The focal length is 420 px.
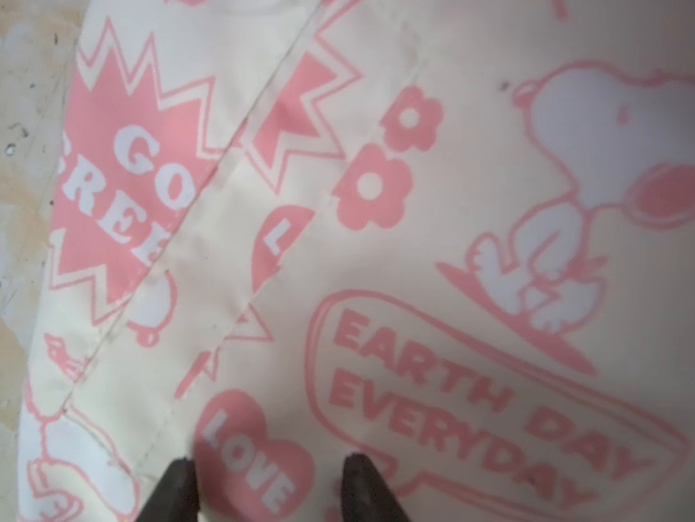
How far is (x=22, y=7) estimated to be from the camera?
10.7cm

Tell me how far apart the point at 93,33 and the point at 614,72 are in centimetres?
11.5

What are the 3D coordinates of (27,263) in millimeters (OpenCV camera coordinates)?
(-97, 1, 112)

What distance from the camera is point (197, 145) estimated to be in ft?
0.303

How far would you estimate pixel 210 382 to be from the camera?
9.9 centimetres

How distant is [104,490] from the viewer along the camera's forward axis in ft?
0.332

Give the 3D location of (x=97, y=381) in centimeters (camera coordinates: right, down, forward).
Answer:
(-6.6, 3.0, 10.0)

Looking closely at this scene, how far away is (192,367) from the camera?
0.326ft

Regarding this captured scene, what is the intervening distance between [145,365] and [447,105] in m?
0.090

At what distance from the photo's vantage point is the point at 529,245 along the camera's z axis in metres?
0.095

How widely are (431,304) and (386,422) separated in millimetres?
28

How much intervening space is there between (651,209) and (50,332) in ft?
0.462

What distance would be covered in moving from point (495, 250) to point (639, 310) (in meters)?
0.029

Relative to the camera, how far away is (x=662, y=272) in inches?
3.78

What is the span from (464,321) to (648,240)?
0.119 feet

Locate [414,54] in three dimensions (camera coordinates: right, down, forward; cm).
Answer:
(1.3, -3.9, 8.9)

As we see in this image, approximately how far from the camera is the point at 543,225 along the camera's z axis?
95 mm

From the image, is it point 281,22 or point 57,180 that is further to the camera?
point 57,180

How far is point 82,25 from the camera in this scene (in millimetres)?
106
